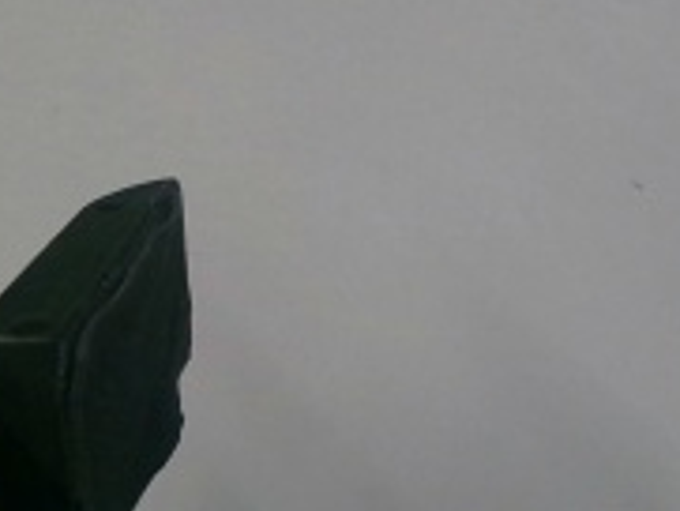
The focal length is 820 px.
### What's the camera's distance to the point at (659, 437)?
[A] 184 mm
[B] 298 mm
[A] 184 mm

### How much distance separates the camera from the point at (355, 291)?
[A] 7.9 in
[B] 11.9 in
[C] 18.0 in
[A] 7.9 in

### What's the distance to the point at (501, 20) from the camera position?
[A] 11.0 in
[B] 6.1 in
[A] 11.0 in

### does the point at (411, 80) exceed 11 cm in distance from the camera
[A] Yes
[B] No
[A] Yes

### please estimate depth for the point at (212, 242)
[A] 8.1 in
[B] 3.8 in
[A] 8.1 in

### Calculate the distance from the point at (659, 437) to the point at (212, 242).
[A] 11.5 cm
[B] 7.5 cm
[A] 11.5 cm

